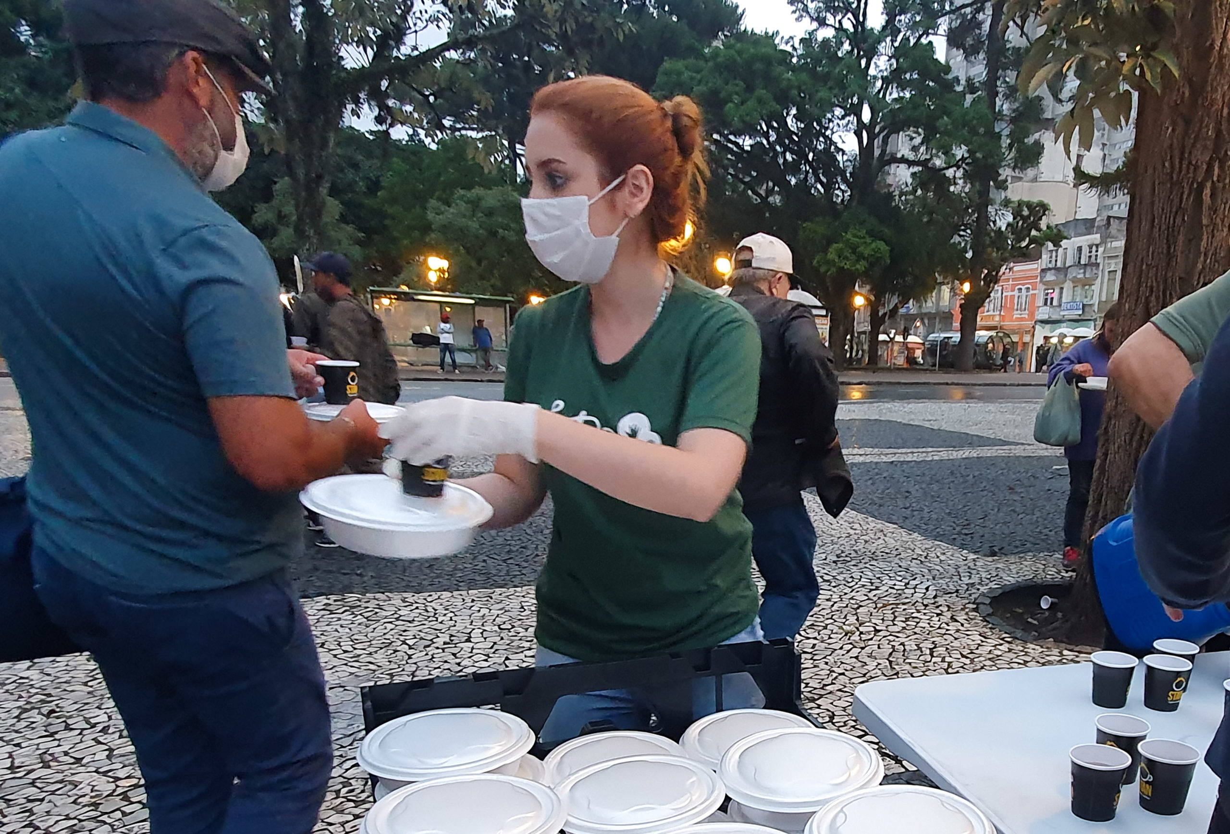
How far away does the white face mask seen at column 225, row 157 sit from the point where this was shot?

46.2 in

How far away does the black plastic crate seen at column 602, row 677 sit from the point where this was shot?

44.4 in

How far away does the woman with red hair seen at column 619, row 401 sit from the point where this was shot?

47.4 in

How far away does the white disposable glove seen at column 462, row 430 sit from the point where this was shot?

42.1 in

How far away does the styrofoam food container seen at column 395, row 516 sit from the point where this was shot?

43.6 in

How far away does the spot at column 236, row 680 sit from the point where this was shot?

41.3 in

